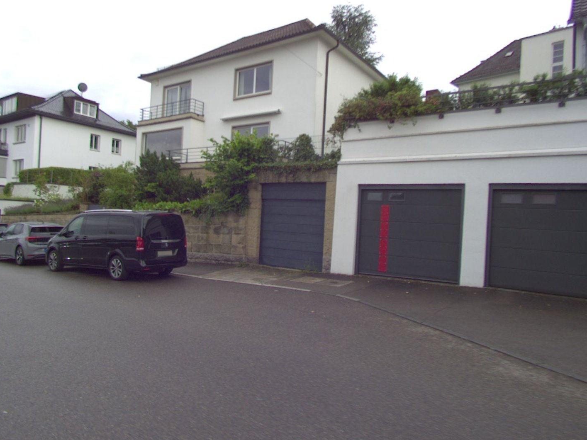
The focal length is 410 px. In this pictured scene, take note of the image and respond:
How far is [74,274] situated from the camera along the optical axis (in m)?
12.0

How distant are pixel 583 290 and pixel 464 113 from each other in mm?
4610

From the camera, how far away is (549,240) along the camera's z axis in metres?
9.67

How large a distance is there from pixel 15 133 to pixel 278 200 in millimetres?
36062

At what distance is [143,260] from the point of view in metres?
10.5

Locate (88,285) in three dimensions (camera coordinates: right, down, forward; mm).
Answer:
(-5220, 1633, 10124)

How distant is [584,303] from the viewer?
8.89 metres

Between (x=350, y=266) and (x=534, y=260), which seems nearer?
(x=534, y=260)

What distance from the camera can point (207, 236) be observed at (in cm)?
1497

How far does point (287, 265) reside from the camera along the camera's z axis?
44.1 ft

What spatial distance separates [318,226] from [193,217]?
17.3 feet

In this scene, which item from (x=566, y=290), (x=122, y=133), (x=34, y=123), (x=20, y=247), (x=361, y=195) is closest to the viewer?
(x=566, y=290)

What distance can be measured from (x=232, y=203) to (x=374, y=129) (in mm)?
5433

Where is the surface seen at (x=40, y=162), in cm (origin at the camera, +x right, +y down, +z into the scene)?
(-2300, -511, 3547)

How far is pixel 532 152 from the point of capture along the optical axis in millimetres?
9728

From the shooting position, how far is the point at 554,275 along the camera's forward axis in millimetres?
9658

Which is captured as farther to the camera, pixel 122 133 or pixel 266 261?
pixel 122 133

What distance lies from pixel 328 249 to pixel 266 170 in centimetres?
336

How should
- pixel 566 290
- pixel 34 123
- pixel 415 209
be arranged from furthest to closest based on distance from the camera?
pixel 34 123 → pixel 415 209 → pixel 566 290

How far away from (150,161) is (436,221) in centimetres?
1416

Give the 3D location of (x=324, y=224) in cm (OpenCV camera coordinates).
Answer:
(92, 15, 1283)

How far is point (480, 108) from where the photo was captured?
10.6 metres

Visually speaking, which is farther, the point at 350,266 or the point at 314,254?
the point at 314,254
